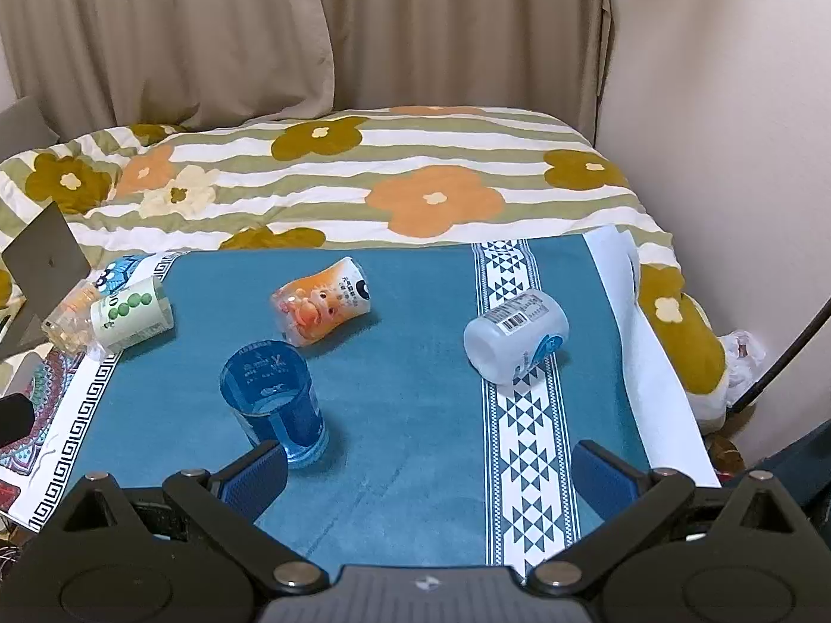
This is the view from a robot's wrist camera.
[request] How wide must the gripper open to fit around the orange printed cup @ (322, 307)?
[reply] 5 centimeters
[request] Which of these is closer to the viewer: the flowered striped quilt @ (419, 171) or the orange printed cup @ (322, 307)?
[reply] The orange printed cup.
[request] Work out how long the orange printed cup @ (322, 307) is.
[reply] Roughly 9 centimeters.
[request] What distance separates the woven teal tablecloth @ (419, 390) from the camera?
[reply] It's about 38 centimeters away.
